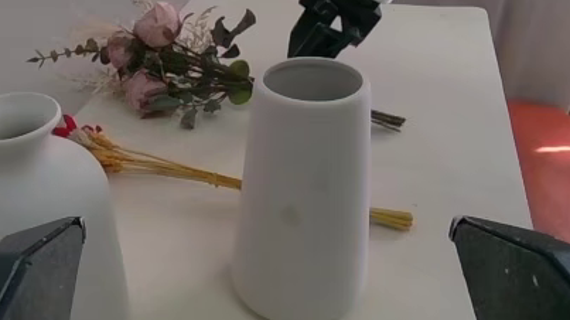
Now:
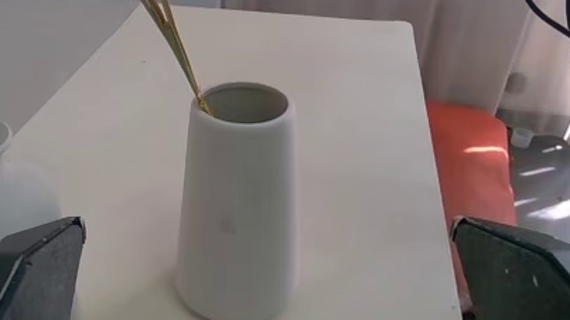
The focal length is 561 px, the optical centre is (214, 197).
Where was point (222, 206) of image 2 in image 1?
[286, 193]
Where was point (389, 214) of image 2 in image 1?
[466, 210]
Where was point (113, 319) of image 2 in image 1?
[165, 314]
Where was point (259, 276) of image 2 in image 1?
[324, 273]
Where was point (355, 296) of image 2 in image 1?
[430, 299]
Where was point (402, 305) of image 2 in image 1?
hidden
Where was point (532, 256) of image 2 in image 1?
on the gripper
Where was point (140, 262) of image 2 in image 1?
[194, 255]
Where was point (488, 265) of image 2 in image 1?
on the gripper
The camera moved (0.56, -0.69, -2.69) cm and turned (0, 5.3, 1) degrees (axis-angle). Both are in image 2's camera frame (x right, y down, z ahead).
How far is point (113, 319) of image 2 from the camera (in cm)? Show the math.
Same point in image 1: (165, 314)
Lens distortion: small
Corrected for the turn = (165, 314) rotated by (0, -5.3, -1) degrees = (114, 317)
Parallax in y = 317 - 319 = -2 px, too small to triangulate
Depth ≈ 35.9 cm
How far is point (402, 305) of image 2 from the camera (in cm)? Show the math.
Same point in image 1: hidden, so can't triangulate
Depth ≈ 36.9 cm
